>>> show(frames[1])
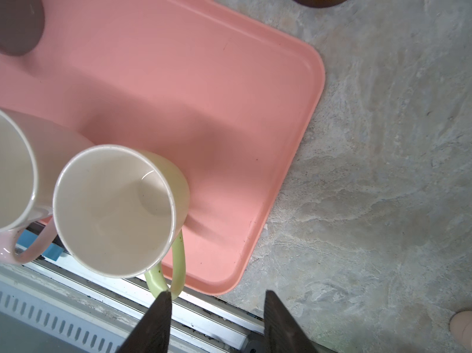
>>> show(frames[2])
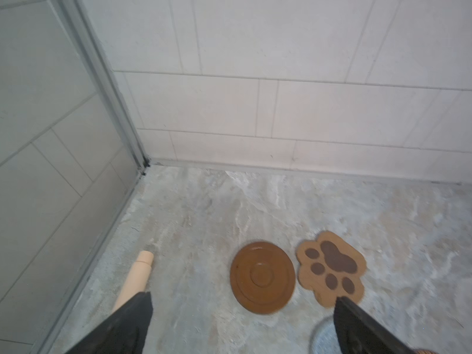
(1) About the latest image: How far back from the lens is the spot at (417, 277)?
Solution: 12.5 in
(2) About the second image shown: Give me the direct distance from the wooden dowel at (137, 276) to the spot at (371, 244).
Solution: 16.4 in
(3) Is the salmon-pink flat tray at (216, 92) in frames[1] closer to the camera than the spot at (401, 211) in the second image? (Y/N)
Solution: Y
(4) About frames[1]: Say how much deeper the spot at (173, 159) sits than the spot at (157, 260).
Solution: 3.8 in
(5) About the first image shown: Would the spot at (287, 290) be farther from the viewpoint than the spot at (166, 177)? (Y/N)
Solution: Y
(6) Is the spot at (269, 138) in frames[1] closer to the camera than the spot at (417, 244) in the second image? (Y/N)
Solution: Y
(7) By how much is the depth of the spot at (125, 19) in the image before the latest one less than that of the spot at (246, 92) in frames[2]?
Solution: 8.2 in
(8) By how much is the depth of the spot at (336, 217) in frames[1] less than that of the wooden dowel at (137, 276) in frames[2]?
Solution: 2.9 in
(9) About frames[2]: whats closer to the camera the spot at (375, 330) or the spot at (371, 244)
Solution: the spot at (375, 330)
